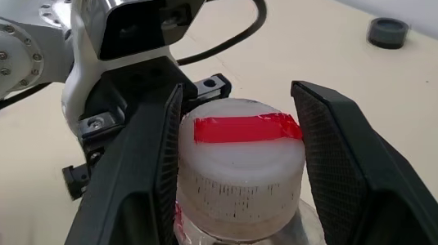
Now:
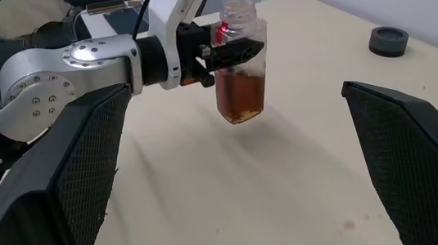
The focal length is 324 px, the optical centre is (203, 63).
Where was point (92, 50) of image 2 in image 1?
moved
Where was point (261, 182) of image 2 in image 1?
hidden
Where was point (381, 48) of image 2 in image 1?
[379, 39]
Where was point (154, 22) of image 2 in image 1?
moved
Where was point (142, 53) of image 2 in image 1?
moved
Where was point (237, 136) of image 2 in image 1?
hidden
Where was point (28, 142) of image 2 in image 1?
out of view
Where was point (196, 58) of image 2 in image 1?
moved
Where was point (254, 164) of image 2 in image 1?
hidden
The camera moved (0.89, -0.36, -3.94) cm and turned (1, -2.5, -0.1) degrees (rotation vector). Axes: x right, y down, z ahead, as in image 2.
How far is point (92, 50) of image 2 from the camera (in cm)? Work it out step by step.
Match in image 1: it moved, so can't triangulate
Depth ~ 28.3 cm
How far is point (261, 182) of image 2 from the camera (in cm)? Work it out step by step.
Match in image 1: hidden, so can't triangulate
Depth ~ 37.8 cm
